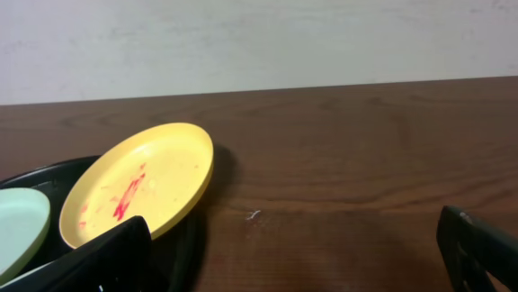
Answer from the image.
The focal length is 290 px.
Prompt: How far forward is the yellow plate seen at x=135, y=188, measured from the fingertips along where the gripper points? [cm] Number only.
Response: 22.4

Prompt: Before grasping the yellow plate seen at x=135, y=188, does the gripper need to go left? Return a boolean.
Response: true

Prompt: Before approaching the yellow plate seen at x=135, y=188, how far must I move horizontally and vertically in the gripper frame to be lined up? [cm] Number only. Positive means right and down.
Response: -18.7, 14.6

